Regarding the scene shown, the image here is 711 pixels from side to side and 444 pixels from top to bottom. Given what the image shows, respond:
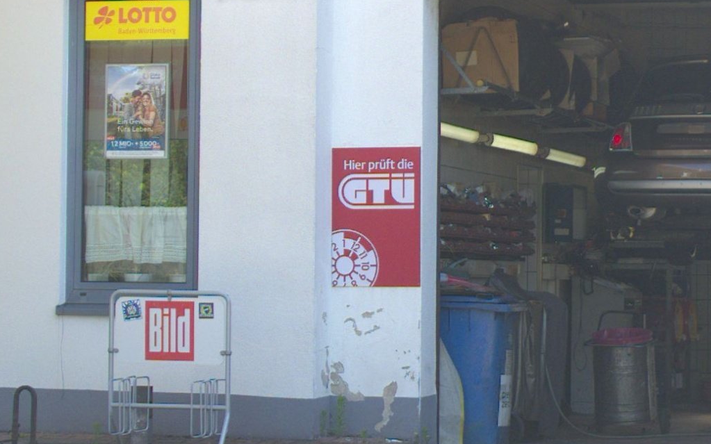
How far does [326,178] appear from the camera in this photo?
604 inches

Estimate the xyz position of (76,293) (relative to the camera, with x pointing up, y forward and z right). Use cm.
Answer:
(-47, 1586, -185)

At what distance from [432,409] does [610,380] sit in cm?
558

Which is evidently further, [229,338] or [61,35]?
[61,35]

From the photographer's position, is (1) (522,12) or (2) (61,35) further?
(1) (522,12)

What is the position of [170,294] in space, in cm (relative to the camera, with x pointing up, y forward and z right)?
(-48, 1576, -122)

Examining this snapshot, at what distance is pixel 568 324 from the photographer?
17.0m

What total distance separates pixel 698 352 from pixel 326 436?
7.19 m

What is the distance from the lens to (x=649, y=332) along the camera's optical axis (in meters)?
18.1

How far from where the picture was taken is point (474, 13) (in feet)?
56.9

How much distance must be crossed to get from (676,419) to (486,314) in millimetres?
2484

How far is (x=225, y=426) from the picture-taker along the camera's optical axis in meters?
14.4

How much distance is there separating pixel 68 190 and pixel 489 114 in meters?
3.50

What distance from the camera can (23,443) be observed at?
15321 mm

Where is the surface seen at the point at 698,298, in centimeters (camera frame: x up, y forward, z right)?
(-70, 2189, 315)

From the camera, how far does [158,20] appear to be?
1581 centimetres

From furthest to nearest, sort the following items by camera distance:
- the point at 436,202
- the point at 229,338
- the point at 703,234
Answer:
the point at 703,234
the point at 436,202
the point at 229,338

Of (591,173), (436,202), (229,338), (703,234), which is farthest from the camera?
(591,173)

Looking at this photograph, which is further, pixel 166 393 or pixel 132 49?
pixel 132 49

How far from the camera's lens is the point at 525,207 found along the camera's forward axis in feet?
60.0

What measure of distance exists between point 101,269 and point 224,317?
173 cm

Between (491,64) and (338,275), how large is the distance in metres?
2.39

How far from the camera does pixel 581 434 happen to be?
1809 cm
